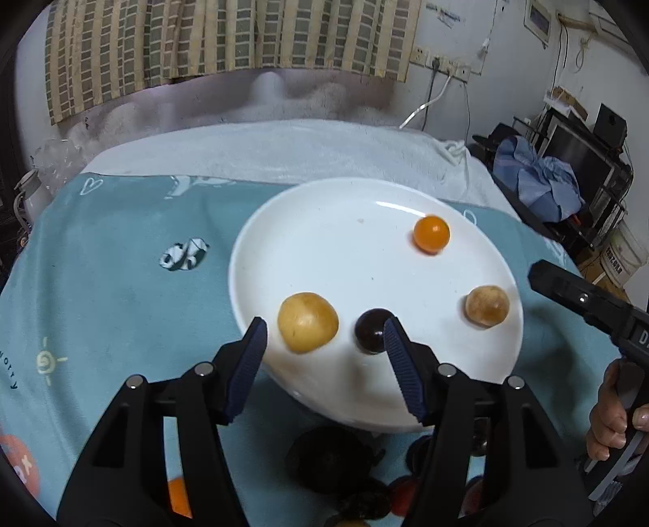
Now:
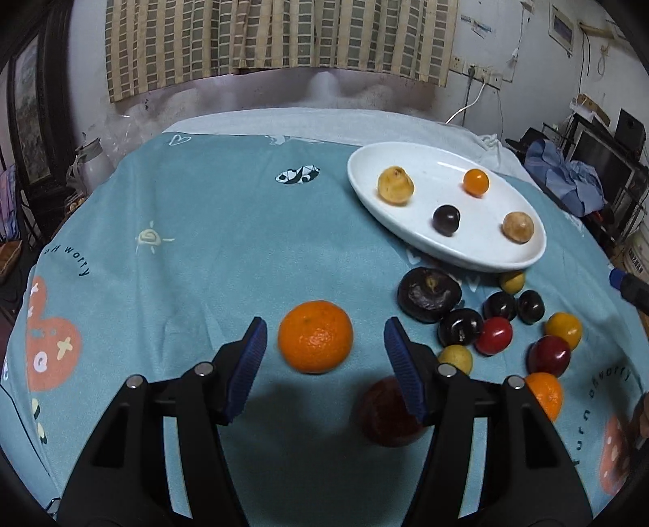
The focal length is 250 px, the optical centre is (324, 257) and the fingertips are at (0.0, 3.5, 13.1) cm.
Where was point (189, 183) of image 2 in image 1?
[80, 267]
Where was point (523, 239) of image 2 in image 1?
[495, 322]
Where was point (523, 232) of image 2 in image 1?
[495, 313]
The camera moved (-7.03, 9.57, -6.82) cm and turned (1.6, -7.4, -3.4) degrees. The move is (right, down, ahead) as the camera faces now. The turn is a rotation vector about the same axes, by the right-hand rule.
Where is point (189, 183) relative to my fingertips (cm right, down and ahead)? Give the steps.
In image 1: (80, 267)
Lens distortion: too large to triangulate
Estimated depth ≈ 27.6 cm
Right of the camera ≈ -17.3 cm
Down from the camera ≈ -9.5 cm
From the fingertips = (right, down, depth) − fingertips = (-17.3, -9.5, 27.6) − (0.0, 3.5, 13.1) = (-17.3, -13.0, 14.5) cm
Would closing now pinch that exact spot? no
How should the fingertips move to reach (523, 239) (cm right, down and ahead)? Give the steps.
In image 1: (495, 322)
Lens distortion: too large to triangulate
Estimated depth ≈ 21.7 cm
Right of the camera ≈ 22.7 cm
Down from the camera ≈ -2.0 cm
From the fingertips = (right, down, depth) − fingertips = (22.7, -2.0, 21.7) − (0.0, 3.5, 13.1) = (22.7, -5.5, 8.6) cm
Would closing now pinch that exact spot? no
